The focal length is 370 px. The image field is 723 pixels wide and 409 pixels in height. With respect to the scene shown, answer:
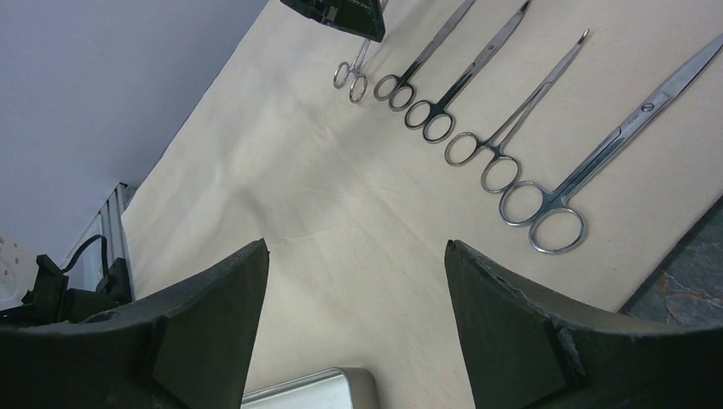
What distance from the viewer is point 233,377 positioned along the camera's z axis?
0.352 ft

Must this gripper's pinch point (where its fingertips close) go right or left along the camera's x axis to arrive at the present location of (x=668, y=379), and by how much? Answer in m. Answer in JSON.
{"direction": "right", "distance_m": 0.041}

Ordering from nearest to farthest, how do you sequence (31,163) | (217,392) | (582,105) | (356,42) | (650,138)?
1. (217,392)
2. (650,138)
3. (582,105)
4. (356,42)
5. (31,163)

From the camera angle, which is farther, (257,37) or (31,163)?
(31,163)

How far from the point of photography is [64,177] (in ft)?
2.196

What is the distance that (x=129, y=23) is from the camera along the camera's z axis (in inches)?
23.31

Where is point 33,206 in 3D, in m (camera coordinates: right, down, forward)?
(-0.598, 0.002, 0.670)

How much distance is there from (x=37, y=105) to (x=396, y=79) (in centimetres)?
61.1

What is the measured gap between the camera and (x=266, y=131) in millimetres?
447

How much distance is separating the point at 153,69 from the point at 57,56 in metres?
0.132

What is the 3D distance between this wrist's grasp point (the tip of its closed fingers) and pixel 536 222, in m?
0.133

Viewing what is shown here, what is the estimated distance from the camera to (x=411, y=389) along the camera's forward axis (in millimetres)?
232

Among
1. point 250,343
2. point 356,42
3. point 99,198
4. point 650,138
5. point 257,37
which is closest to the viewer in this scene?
point 250,343

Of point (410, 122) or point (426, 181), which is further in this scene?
point (410, 122)

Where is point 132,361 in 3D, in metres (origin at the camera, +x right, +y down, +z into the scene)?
(-0.038, 0.026, 0.061)

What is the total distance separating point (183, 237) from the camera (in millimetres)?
477

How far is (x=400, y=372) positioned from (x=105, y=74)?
675 millimetres

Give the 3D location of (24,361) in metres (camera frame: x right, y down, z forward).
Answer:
(-0.041, 0.019, 0.045)

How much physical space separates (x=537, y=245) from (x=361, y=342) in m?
0.137

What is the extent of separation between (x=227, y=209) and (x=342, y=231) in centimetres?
18.7

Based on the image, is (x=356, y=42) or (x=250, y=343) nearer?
(x=250, y=343)

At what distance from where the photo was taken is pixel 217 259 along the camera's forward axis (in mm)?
411

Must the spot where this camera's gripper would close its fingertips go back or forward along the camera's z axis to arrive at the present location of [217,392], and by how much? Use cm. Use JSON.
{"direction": "back", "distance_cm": 5.3}

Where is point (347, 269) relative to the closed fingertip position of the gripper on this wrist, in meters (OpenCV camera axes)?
(-0.008, 0.035, 0.149)

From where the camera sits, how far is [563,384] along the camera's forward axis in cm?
6.3

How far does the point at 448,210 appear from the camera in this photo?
0.866ft

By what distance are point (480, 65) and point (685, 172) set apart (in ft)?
0.521
